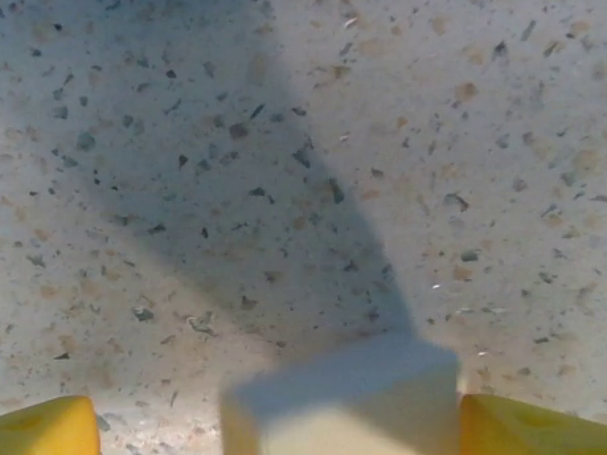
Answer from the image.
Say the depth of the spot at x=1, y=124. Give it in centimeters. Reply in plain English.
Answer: Close to 9.4 centimeters.
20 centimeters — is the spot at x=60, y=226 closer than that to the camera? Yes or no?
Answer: yes
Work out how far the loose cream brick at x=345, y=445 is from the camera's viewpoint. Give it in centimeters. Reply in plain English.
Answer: Estimated at 8.4 centimeters.
